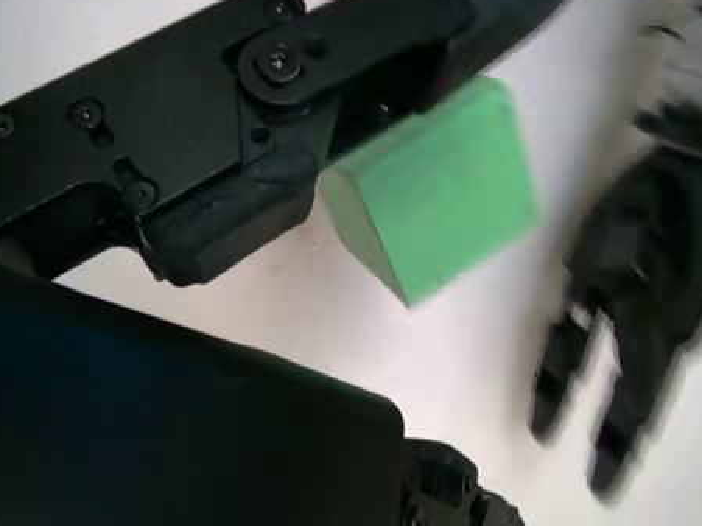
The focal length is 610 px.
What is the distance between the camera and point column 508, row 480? Close to 0.490 m.
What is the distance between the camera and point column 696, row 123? Close to 0.290 m.
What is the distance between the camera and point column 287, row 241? Close to 0.310 m.
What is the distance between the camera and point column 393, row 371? Close to 0.381 m.
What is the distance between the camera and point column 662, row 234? Close to 0.299 m.
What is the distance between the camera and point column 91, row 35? Close to 0.232 m.
